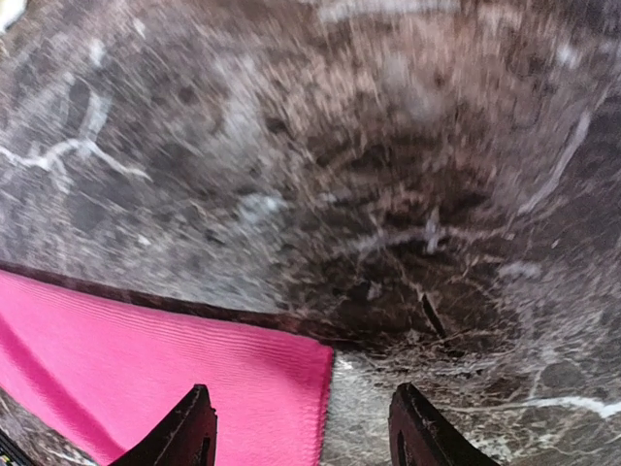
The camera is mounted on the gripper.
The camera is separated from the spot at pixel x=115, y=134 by 12.8 centimetres.
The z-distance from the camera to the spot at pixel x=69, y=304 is 15.4 centimetres.
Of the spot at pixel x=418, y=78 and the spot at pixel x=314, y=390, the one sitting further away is the spot at pixel x=314, y=390.
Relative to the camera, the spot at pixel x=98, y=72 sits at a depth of 12.8 centimetres.
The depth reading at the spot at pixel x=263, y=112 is 10.6 centimetres.
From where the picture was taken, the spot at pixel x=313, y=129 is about 10.2 centimetres away.
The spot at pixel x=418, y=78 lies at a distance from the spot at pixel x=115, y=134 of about 12.4 centimetres.
